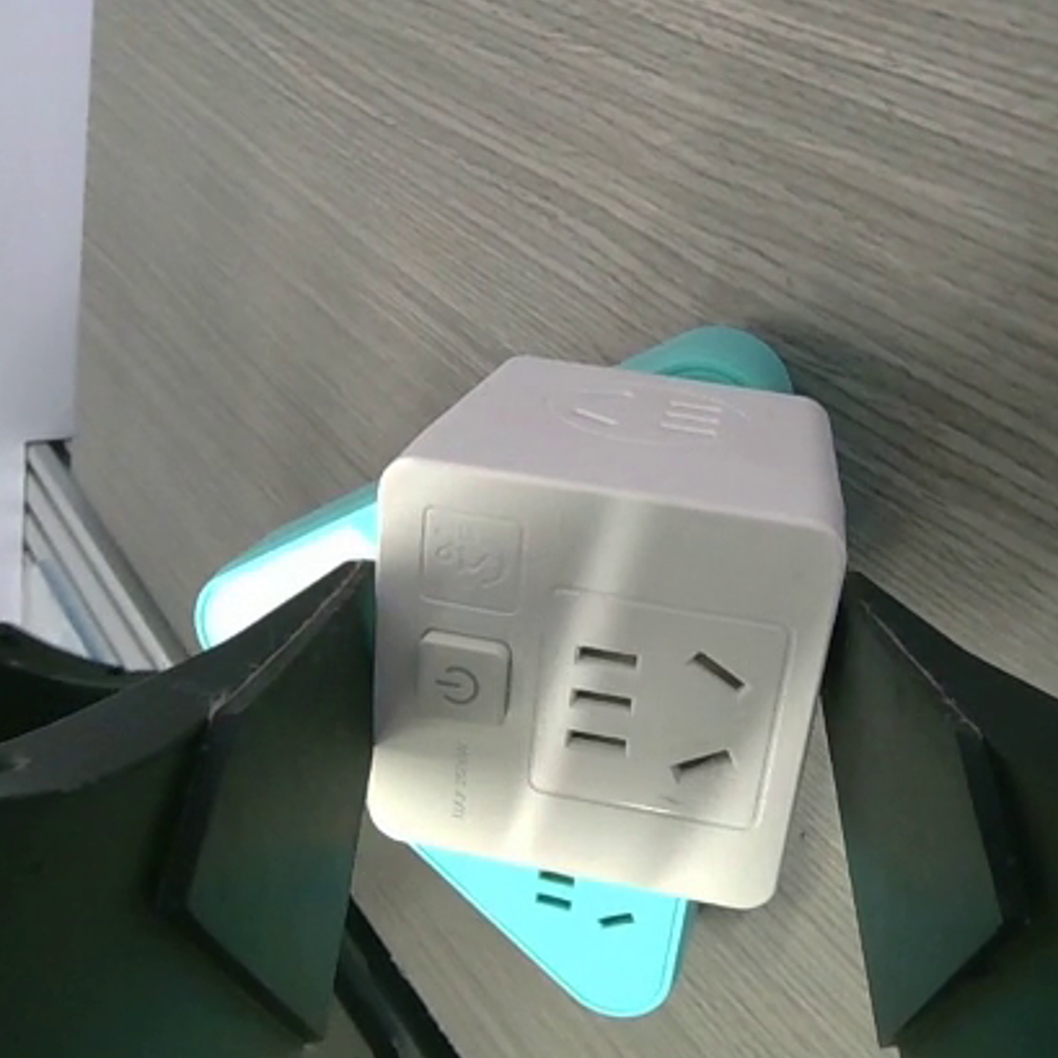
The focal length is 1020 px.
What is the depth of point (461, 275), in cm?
27.6
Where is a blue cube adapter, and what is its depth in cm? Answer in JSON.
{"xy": [606, 940], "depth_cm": 22.2}
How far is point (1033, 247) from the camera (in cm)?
16.7
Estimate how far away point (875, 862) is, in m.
0.116
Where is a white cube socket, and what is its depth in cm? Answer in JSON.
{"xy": [611, 547], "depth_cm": 12.4}
